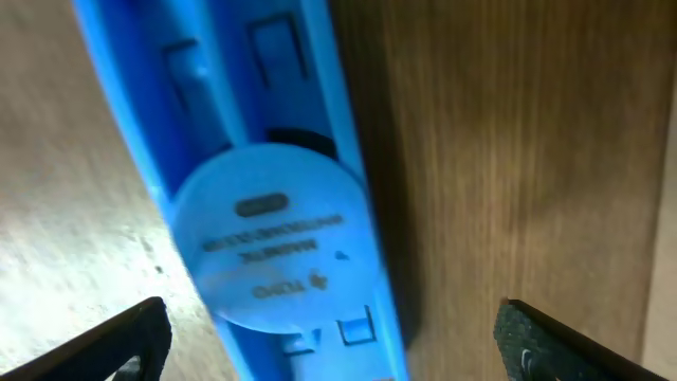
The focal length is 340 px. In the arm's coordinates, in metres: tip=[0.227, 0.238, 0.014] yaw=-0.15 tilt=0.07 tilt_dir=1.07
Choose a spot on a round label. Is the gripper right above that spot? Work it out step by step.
Round label: pixel (277, 246)
Where the gripper would land: (334, 315)
Gap right in the image ≈ -0.014 m
Gap up in the image ≈ 0.023 m
Image right, in the arm's axes = (cos(yaw), sin(yaw)) = (cos(-0.15), sin(-0.15)) = (0.989, -0.149)
Image up, in the arm's axes = (-sin(yaw), cos(yaw)) = (0.149, 0.989)
Move = gap right × image right + gap up × image up = -0.014 × (0.989, -0.149) + 0.023 × (0.149, 0.989) = (-0.010, 0.025) m
Goal = tip + move = (0.227, 0.238) + (-0.010, 0.025) = (0.217, 0.263) m
Distance to move = √((-0.010)² + 0.025²) = 0.027 m
Lined up (within 0.02 m)? 0.027 ≥ 0.02, so no
